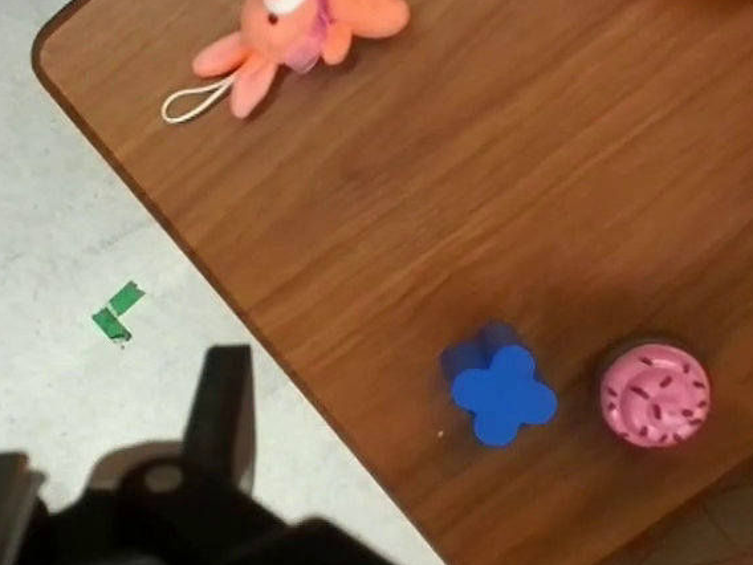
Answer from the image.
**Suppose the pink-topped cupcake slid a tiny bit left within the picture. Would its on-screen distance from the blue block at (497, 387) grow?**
No.

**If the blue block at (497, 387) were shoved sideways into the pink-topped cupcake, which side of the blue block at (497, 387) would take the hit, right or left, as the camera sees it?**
Right.

